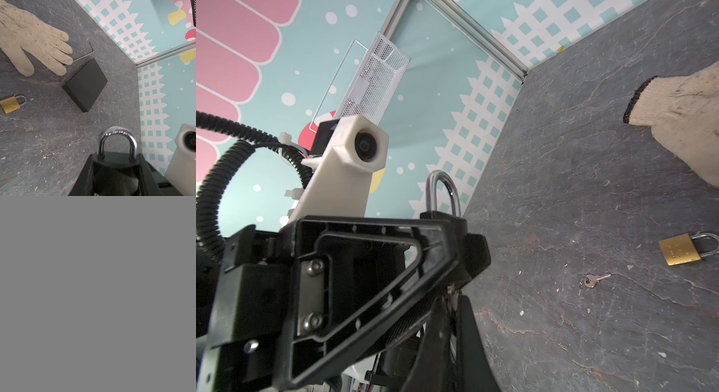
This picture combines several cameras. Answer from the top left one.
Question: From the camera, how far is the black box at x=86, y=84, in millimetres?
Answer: 366 millimetres

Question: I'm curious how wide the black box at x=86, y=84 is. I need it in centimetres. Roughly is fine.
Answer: 10 centimetres

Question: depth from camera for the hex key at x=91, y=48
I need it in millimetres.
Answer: 451 millimetres

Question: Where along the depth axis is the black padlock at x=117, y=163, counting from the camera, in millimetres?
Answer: 77 millimetres

